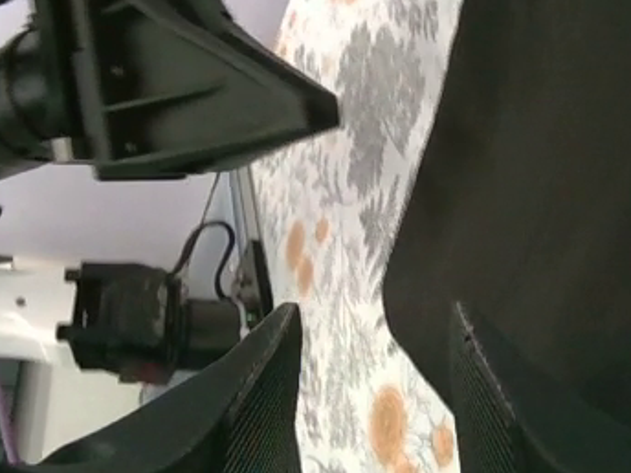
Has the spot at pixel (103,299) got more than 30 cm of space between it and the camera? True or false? True
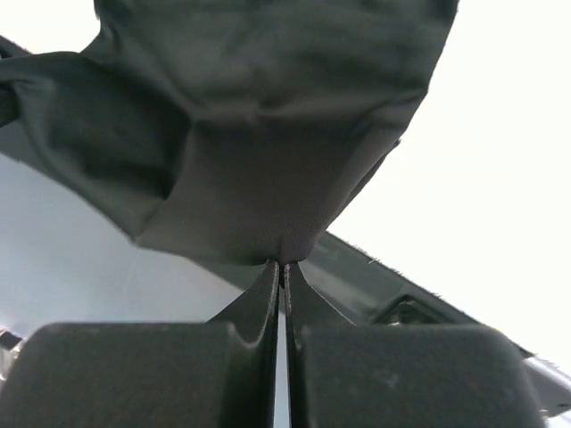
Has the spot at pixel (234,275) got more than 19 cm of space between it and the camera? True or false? True
